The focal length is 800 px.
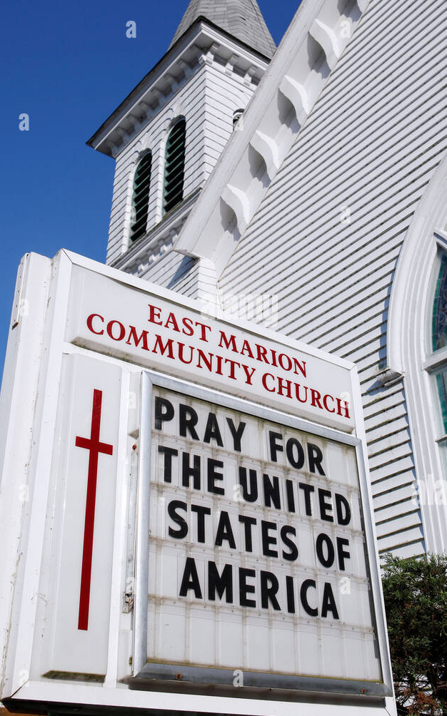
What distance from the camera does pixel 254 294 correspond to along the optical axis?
12.3 metres

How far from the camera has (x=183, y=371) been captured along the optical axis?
16.7 feet

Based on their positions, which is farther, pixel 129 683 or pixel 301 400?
pixel 301 400

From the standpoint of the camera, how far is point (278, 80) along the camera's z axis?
13086 millimetres

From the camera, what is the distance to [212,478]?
4.77 m

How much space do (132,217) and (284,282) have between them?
28.4 feet

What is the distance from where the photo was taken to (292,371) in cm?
576

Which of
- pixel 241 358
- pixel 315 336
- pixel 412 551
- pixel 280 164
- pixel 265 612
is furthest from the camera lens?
pixel 280 164

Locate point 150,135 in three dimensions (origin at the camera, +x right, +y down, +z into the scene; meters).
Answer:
(-1.91, -5.83, 20.69)

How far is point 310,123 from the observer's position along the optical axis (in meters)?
12.7

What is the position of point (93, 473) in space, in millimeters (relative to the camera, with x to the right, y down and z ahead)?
(-688, 616, 4255)

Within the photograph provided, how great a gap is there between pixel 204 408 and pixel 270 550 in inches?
37.2

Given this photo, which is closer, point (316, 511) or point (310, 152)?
point (316, 511)

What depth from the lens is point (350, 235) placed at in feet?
35.2

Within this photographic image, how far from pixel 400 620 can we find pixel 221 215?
9.15 meters

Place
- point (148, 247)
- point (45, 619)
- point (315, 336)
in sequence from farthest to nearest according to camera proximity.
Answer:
1. point (148, 247)
2. point (315, 336)
3. point (45, 619)

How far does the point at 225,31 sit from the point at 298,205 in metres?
9.18

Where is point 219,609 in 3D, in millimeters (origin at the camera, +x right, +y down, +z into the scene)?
(-21, 1383, 4402)

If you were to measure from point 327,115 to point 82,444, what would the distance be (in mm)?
9418

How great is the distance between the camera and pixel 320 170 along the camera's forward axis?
11932 millimetres

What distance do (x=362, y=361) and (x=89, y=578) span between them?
6.37 metres

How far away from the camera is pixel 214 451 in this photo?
4.88 metres
